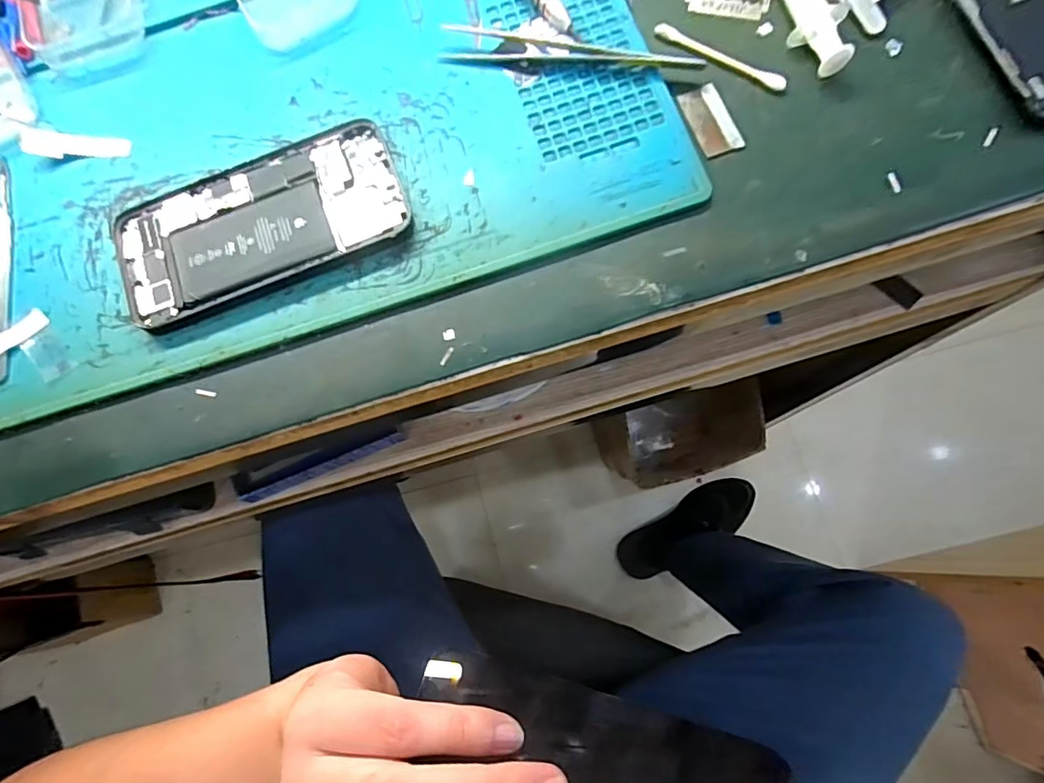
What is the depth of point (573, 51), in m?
0.264
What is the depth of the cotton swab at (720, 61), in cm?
25.8
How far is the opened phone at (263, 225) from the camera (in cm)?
25.9
